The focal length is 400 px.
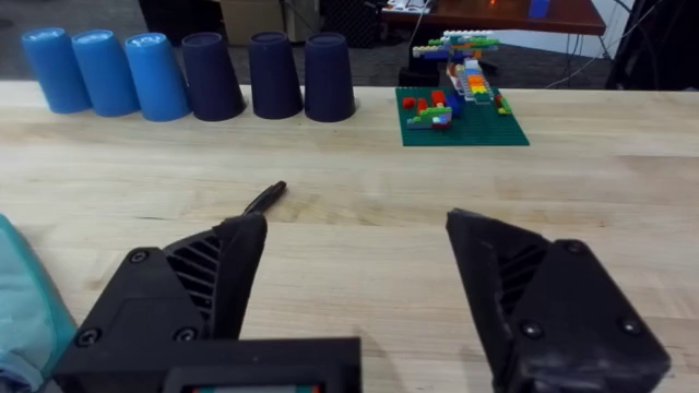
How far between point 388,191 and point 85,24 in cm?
438.3

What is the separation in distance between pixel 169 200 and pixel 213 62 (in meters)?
0.20

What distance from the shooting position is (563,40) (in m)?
2.86

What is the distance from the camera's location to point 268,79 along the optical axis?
0.54m

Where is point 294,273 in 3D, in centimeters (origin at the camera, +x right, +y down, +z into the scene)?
(-5.3, 7.4, 35.7)

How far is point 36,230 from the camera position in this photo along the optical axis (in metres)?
0.40

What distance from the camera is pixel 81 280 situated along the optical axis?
0.35 m

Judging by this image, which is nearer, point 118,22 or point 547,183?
point 547,183

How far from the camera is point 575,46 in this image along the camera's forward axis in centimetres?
283.7

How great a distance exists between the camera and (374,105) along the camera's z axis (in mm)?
594

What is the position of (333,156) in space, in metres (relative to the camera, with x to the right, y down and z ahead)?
(-0.025, -0.042, 0.493)

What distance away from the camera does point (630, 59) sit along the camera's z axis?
2.16 metres

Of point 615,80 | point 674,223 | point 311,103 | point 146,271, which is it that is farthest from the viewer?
point 615,80

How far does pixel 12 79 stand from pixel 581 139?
3612 mm

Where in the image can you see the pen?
(265, 197)

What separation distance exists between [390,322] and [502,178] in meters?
0.23

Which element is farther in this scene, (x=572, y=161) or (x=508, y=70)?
(x=508, y=70)

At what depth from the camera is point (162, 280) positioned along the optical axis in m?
0.13
